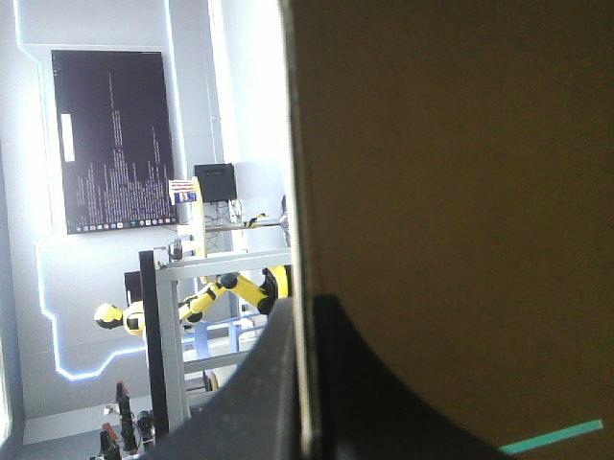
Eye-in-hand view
Input: Is the surface at (86, 379) at less than 10 m from the camera?
Output: yes
Input: How far would I have to move to get from the surface at (59, 379) to the surface at (28, 37) in a straight line? Use metres. No need to be exact.
Output: 3.2 m
Input: Distance between the surface at (20, 419) and the surface at (129, 126) please
Use metres. No need to be exact.
Output: 2.9 m
Input: What's the distance from my viewpoint to the surface at (20, 419)? Use metres. No need to be exact.
Output: 4.3 m
Input: Depth to the surface at (100, 57), please. Use metres. No need to be exact.
Output: 4.7 m
Input: In this image, is the surface at (28, 37) over 3 m away from the camera?
Output: yes
Input: In this picture, how far from the camera is the surface at (129, 126)? Use metres. No need to be exact.
Output: 4.8 m
Input: what depth is the surface at (59, 379) at
Use metres. No need to be exact.
Output: 4.5 m
